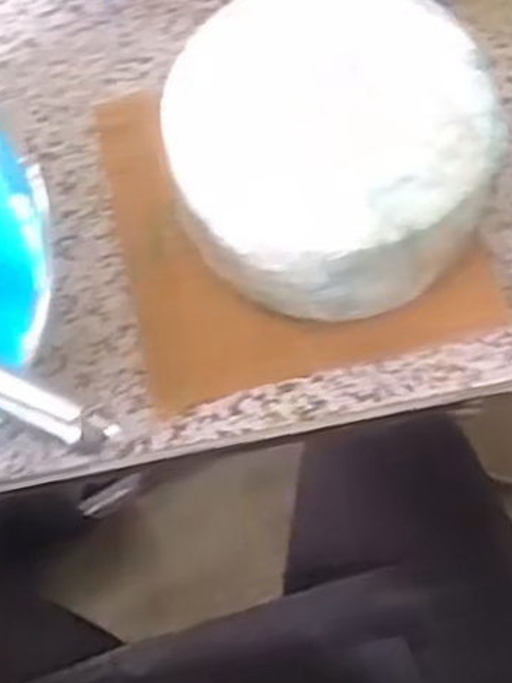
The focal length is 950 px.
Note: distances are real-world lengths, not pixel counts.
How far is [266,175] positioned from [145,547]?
74.0 cm

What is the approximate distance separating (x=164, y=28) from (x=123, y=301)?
0.17m

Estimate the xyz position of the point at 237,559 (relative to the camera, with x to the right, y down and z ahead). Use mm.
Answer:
(-22, 242, 1117)

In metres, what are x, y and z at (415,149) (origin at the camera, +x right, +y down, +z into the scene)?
(0.069, -0.083, 0.409)

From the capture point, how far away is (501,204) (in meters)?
0.50

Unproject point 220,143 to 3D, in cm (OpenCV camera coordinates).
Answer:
(-1.6, -8.8, 41.6)

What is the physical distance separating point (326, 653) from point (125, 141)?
0.32m

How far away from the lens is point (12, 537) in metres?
0.97

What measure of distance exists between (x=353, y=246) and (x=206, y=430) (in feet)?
0.38

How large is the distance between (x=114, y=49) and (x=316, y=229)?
0.20 metres

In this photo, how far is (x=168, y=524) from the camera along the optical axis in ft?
3.58

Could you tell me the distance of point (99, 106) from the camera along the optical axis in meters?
0.51

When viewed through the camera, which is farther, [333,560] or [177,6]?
[333,560]

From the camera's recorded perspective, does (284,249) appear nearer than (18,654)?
Yes

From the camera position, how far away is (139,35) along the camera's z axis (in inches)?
20.69

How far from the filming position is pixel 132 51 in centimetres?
52.2

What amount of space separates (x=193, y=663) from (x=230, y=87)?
0.34 m

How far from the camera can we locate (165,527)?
109.2 centimetres

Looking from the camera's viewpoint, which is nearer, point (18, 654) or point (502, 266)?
point (502, 266)

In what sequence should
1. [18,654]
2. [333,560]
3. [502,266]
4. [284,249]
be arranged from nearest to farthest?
[284,249]
[502,266]
[333,560]
[18,654]

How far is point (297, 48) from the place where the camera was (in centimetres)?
43.0

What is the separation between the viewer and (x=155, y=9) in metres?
0.54

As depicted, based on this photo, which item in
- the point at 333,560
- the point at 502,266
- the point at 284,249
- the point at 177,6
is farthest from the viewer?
the point at 333,560
